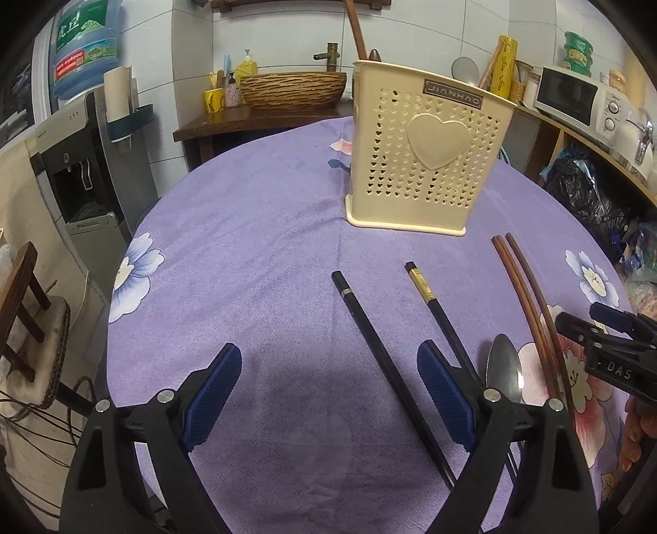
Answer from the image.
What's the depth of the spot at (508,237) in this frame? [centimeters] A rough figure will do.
25 centimeters

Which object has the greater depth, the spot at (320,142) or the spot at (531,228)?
the spot at (320,142)

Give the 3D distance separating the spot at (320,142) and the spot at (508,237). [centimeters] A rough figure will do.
34 centimeters

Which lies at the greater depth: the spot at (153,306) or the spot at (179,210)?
the spot at (179,210)

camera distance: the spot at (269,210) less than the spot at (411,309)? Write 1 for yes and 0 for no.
0

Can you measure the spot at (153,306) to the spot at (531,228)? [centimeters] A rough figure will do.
45 centimeters

